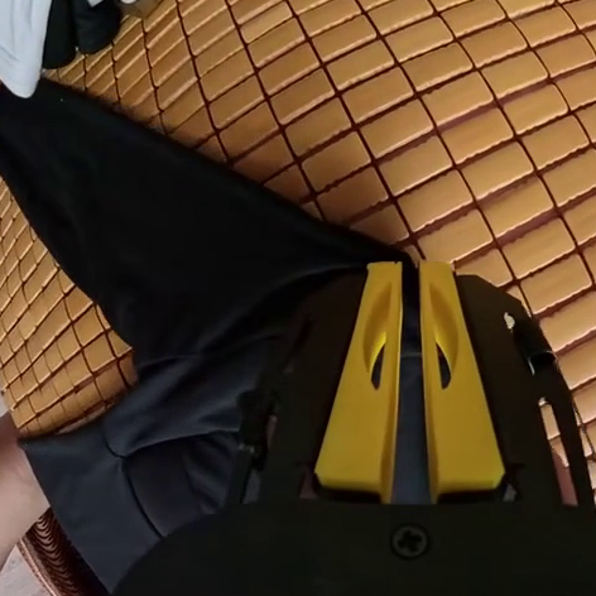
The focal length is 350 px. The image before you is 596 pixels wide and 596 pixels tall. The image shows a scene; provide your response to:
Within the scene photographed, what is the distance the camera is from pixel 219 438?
236 mm

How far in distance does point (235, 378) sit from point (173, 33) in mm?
267

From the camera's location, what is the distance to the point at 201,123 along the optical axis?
232 mm

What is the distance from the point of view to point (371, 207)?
0.631ft

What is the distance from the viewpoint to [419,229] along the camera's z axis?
0.18 m

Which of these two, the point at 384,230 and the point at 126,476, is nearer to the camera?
the point at 384,230

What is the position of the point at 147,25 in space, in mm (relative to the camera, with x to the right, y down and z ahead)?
(-155, -228, 256)

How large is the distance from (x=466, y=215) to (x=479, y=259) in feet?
0.08

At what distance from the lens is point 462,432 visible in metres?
0.06

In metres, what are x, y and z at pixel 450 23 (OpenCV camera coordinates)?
(0.082, -0.170, 0.163)

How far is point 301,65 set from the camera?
0.20 metres

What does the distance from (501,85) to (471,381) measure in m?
0.18

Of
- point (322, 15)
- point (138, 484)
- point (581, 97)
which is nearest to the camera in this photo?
point (581, 97)

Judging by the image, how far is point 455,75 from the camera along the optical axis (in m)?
0.17

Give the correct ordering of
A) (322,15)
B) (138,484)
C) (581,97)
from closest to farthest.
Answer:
(581,97) → (322,15) → (138,484)

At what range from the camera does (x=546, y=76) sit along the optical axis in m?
0.14

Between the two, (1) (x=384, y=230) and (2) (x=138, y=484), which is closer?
(1) (x=384, y=230)

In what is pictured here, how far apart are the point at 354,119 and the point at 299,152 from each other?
0.125ft

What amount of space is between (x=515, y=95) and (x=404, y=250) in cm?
11.4

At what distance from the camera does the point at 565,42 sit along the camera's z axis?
0.448 feet

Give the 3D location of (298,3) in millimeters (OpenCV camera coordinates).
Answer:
(-15, -202, 200)

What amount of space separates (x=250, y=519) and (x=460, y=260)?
0.17m

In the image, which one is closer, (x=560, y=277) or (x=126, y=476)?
(x=560, y=277)
